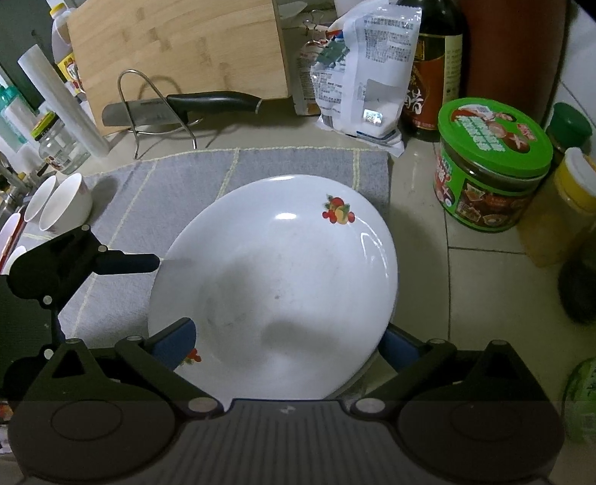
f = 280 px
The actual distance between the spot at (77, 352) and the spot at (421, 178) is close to 28.7cm.
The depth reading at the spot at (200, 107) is 30.0cm.
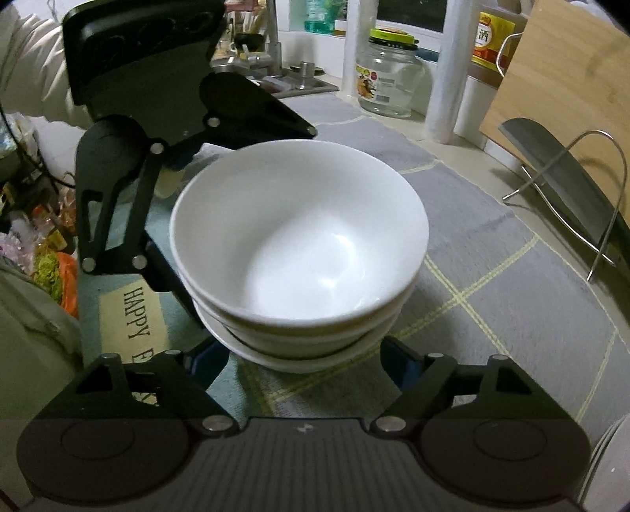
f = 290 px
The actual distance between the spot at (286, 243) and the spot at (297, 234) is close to 0.8cm.
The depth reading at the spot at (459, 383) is 8.4cm.
